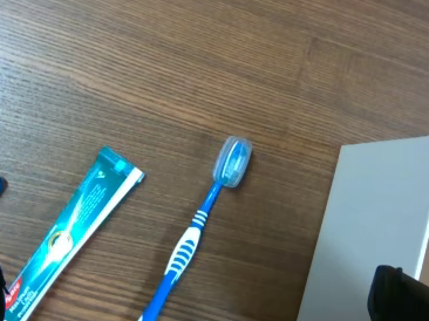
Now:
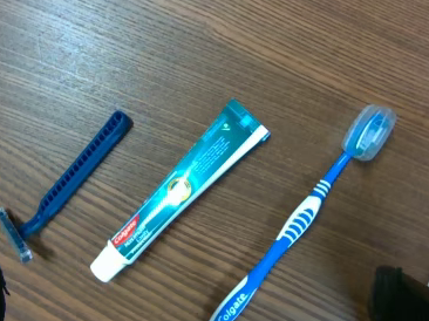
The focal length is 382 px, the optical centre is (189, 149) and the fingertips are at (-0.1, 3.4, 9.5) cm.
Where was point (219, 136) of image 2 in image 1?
[95, 184]
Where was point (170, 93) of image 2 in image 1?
[42, 148]
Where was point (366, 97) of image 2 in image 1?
[228, 129]
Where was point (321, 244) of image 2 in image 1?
[208, 270]
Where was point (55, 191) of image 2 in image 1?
out of view
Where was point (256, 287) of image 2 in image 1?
out of view
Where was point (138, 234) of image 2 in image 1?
[23, 296]
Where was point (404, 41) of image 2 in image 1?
[253, 76]
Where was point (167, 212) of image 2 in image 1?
[51, 268]
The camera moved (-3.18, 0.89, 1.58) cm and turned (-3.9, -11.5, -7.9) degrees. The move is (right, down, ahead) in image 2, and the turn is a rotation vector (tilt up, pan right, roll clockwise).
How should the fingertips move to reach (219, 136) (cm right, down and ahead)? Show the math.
Same point in image 1: (95, 184)
Lens distortion: small
Corrected for the turn = (95, 184) rotated by (3.9, 11.5, 7.9) degrees = (171, 150)
Parallax in x = 171 − 219 = -48 px
Pixels from centre = 171 − 189 = -18 px
Depth = (focal length × move right − pixels from centre × move ahead) ÷ parallax = (382 × (-3.18) − (-18) × 1.58) ÷ (-48) = (-1214.76 − (-28.44)) ÷ (-48) = -1186.32 ÷ (-48) = 24.7 cm
Right of the camera = (x − centre x) × depth ÷ focal length = (219 − 189) × 24.7 ÷ 382 = 1.9 cm
Down from the camera = (y − centre y) × depth ÷ focal length = (136 − 149) × 24.7 ÷ 382 = -0.8 cm
From the fingertips = (right, down, depth) − fingertips = (1.9, -0.8, 24.7) − (-0.1, 3.4, 9.5) = (2.0, -4.2, 15.2) cm
Between the fingers? no
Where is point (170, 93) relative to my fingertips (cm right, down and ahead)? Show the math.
Same point in image 1: (42, 148)
Lens distortion: small
Corrected for the turn = (42, 148) rotated by (3.9, 11.5, 7.9) degrees = (127, 109)
Parallax in x = 127 − 170 = -43 px
Pixels from centre = 127 − 189 = -62 px
Depth = (focal length × move right − pixels from centre × move ahead) ÷ parallax = (382 × (-3.18) − (-62) × 1.58) ÷ (-43) = (-1214.76 − (-97.96)) ÷ (-43) = -1116.8 ÷ (-43) = 26.0 cm
Right of the camera = (x − centre x) × depth ÷ focal length = (170 − 189) × 26.0 ÷ 382 = -1.3 cm
Down from the camera = (y − centre y) × depth ÷ focal length = (93 − 149) × 26.0 ÷ 382 = -3.8 cm
From the fingertips = (right, down, depth) − fingertips = (-1.3, -3.8, 26.0) − (-0.1, 3.4, 9.5) = (-1.2, -7.2, 16.5) cm
Between the fingers? no
